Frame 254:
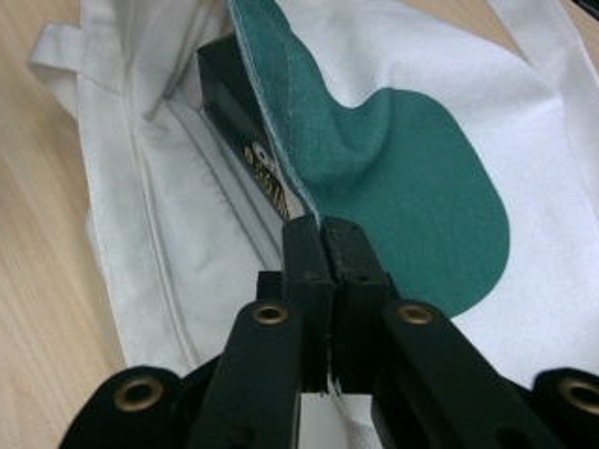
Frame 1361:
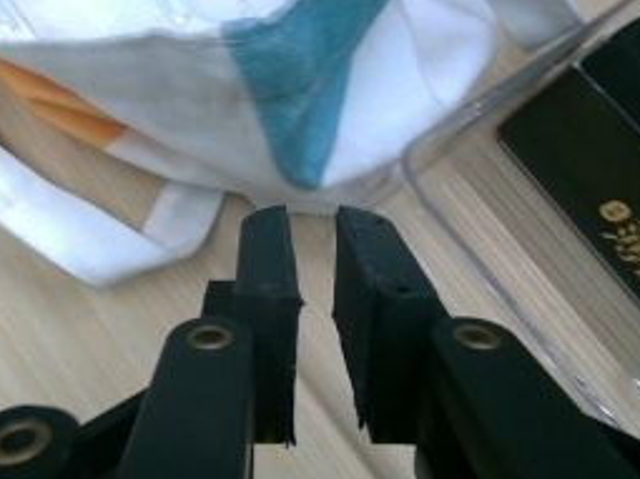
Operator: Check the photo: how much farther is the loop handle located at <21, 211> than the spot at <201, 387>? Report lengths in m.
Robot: 0.106
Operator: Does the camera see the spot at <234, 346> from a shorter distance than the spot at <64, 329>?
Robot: yep
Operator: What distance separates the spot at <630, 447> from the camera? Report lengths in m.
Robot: 0.065
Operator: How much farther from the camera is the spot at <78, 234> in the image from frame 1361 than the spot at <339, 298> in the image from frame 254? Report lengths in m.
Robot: 0.092
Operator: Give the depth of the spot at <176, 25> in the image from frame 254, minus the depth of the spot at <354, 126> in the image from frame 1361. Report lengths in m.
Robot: 0.076
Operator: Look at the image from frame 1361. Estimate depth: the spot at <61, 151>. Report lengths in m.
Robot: 0.201
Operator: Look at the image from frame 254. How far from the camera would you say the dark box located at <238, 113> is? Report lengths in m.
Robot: 0.205
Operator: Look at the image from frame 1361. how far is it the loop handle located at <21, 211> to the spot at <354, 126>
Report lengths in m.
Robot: 0.111
